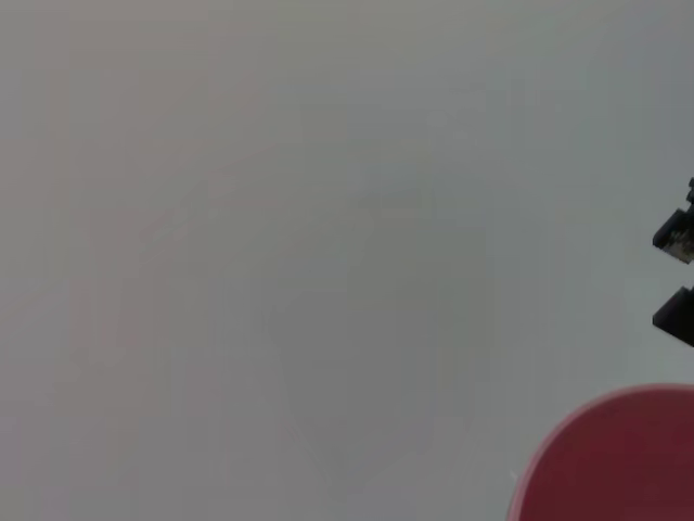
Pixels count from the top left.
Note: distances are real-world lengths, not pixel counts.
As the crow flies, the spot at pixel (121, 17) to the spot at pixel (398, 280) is 0.26 meters.
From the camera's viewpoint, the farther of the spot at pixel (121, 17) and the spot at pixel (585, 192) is the spot at pixel (585, 192).
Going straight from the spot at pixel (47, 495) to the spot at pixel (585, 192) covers 0.45 meters.
